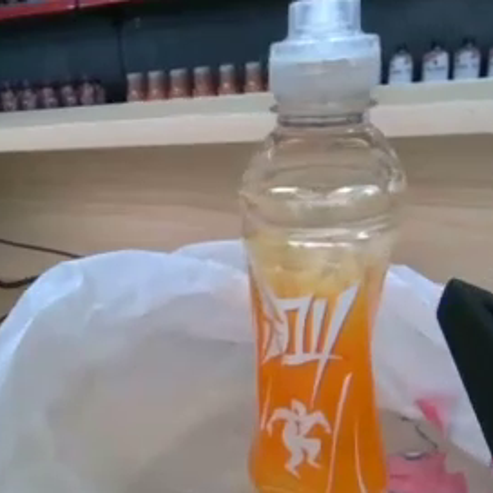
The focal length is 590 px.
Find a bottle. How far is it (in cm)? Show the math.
Location: (321, 345)
Edge pixels: (249, 272), (385, 272)
Span in pixels = 385 − 249 = 136 px
Physical span ≈ 5.1 cm
Distance = focal length × physical span ÷ span in pixels = 590 × 5.1 ÷ 136 = 22.1 cm
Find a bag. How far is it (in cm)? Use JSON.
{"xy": [118, 452], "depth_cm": 32.1}
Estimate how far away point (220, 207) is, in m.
0.528
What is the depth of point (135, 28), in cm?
191.0
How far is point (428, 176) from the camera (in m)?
0.460
